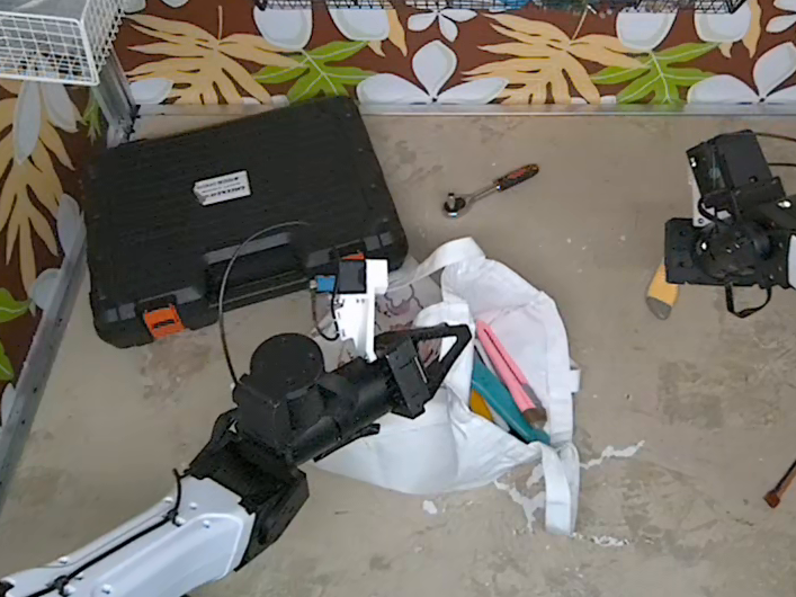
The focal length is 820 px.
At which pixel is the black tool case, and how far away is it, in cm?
(191, 221), 102.2 cm
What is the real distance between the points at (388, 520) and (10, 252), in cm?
54.9
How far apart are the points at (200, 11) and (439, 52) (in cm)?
33.3
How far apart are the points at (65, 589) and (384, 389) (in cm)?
29.4
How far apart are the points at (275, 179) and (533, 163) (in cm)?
35.5
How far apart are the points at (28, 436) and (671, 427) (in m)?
0.724
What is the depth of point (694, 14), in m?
1.138
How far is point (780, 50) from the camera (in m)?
1.195
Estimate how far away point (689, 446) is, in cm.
91.3
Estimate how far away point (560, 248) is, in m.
1.081
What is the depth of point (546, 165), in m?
1.157
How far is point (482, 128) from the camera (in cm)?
121.5
